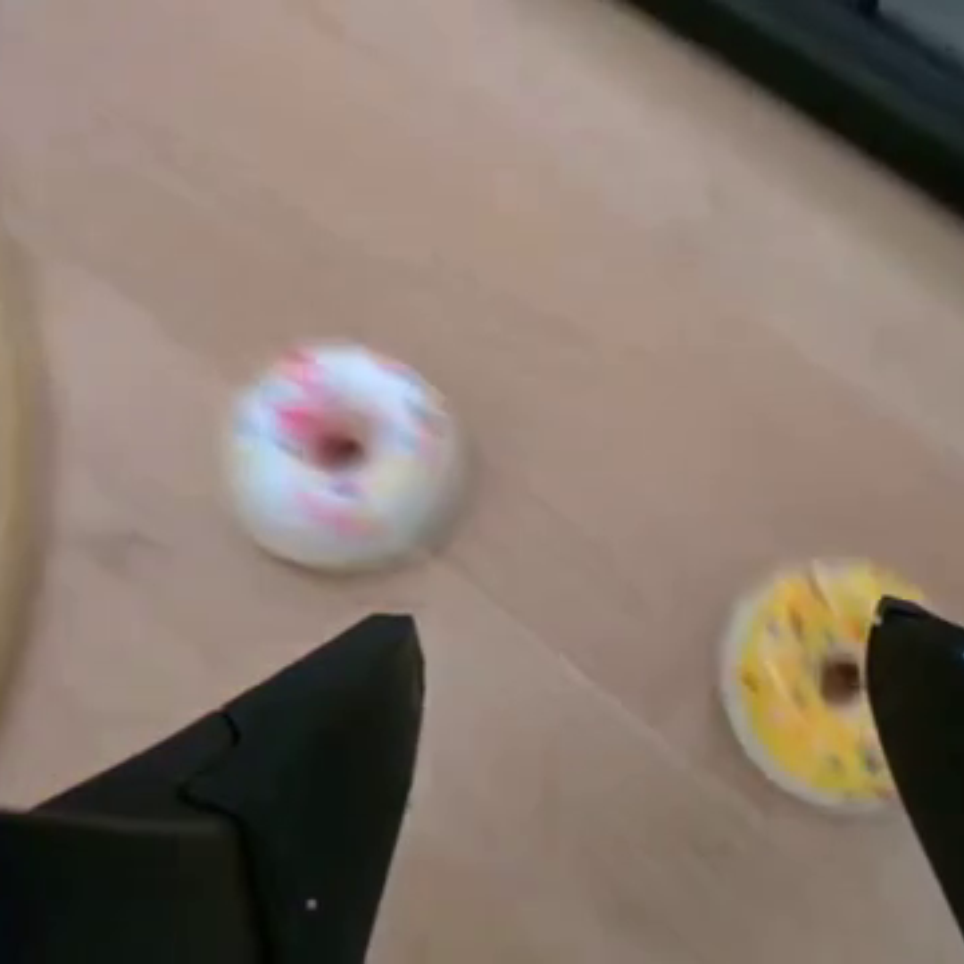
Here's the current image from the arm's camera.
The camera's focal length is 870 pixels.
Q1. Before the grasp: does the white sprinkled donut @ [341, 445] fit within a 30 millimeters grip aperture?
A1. No.

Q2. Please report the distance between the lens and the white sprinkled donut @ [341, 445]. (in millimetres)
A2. Roughly 181 millimeters.

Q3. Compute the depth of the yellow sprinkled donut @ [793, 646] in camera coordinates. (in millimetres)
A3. Roughly 175 millimeters.

